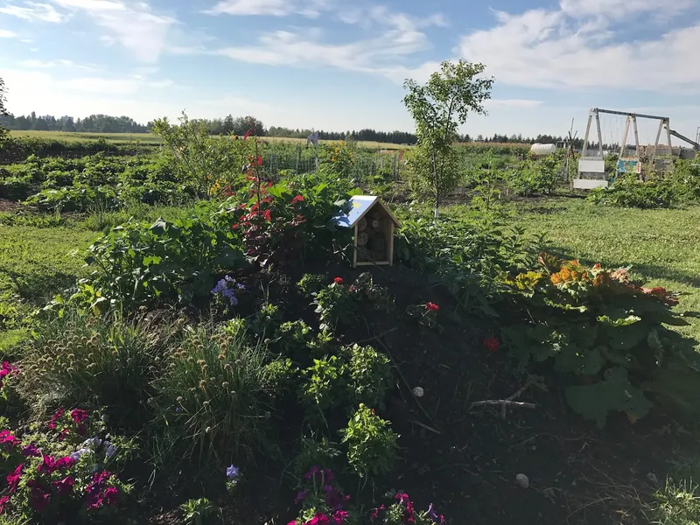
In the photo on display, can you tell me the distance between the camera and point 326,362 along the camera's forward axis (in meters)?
2.91

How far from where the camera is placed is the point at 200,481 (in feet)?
8.21

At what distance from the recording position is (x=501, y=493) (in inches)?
101

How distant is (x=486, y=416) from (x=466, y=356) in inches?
17.2

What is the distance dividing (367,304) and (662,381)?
1956 mm

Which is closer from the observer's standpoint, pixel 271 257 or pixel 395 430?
pixel 395 430

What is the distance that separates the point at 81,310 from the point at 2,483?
4.17 feet

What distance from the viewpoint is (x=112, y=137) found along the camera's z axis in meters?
55.9

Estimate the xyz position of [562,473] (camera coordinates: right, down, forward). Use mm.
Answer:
(1155, 1150, 2734)

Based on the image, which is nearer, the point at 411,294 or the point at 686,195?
the point at 411,294

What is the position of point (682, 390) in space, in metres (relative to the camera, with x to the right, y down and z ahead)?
(2.11, 0.81, 3.18)

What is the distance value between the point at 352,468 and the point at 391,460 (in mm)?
201

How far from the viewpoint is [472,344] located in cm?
346

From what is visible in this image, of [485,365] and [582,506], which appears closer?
[582,506]

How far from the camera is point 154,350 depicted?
10.1 ft

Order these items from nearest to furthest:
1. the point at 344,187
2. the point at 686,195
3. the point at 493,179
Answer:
the point at 344,187 → the point at 493,179 → the point at 686,195

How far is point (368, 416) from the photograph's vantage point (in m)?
2.52

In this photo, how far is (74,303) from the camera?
3.86 m

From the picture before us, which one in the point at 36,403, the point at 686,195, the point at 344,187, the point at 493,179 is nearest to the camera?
the point at 36,403

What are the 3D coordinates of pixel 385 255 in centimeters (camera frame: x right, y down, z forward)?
(28, -6, 398)

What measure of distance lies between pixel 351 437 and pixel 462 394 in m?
0.95

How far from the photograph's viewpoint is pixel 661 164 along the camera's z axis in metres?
24.9

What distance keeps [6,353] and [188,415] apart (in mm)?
1819
